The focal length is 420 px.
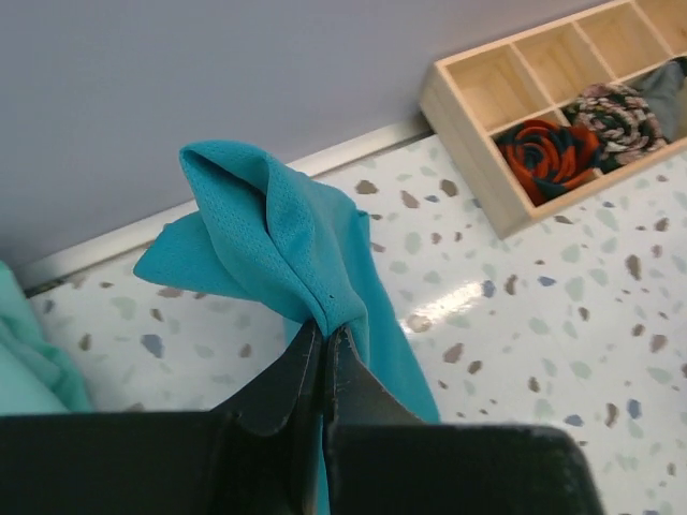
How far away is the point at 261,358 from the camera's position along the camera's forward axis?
32.5 centimetres

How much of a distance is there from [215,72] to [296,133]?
0.359 feet

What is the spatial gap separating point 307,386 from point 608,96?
0.401 m

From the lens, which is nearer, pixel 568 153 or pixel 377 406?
pixel 377 406

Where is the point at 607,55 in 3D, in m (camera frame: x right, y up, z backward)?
(0.268, 0.215, -0.431)

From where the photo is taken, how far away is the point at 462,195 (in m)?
0.386

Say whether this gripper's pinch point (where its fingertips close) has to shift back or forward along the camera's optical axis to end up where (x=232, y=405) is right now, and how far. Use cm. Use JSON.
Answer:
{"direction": "back", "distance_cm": 7.2}

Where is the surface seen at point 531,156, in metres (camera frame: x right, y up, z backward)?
(0.154, 0.089, -0.354)

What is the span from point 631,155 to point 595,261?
0.097 meters

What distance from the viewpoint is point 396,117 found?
40.7cm

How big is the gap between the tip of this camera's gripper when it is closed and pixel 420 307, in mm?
215

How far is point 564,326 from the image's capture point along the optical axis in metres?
0.362

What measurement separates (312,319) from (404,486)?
10.4 centimetres

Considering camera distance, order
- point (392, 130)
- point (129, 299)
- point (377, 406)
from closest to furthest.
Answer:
point (377, 406)
point (129, 299)
point (392, 130)

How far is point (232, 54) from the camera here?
0.243 m

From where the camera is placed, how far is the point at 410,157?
391 millimetres

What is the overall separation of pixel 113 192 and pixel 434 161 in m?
0.271

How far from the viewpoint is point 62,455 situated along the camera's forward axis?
32 millimetres

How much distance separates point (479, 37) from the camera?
0.357 metres

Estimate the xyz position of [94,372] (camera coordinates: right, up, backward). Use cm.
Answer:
(-19.0, -8.3, -30.8)

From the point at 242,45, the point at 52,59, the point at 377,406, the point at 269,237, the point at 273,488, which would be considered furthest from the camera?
the point at 242,45

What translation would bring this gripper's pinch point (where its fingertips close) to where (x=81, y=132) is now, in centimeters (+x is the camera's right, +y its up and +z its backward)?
(-14.8, 9.9, -9.2)

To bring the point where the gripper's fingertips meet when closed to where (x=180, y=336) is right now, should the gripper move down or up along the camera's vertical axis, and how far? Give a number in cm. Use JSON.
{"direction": "down", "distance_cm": 3.4}

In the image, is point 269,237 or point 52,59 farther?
point 52,59

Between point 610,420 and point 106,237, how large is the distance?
44.5 cm

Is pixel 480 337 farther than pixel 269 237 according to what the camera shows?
Yes

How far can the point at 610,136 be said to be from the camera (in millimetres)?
354
